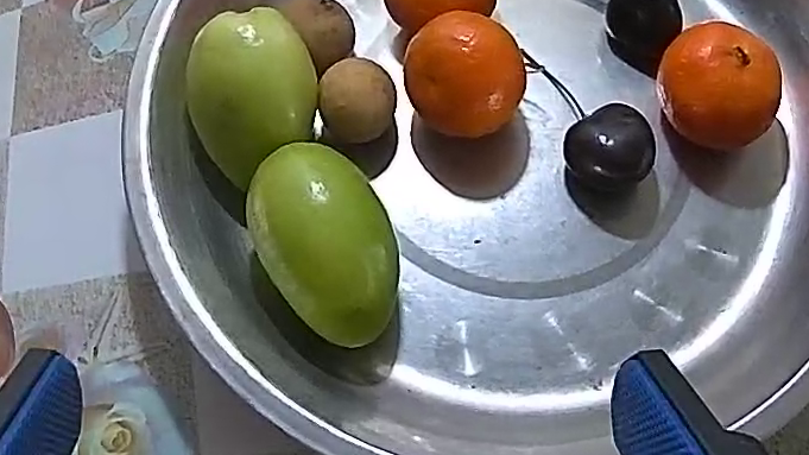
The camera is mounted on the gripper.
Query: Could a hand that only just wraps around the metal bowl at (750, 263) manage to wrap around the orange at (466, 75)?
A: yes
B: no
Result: A
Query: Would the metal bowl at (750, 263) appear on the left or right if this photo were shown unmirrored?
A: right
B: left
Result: A
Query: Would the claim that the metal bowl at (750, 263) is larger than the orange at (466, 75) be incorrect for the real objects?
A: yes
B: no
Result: B
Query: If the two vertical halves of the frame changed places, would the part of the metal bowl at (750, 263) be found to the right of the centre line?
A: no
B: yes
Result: A
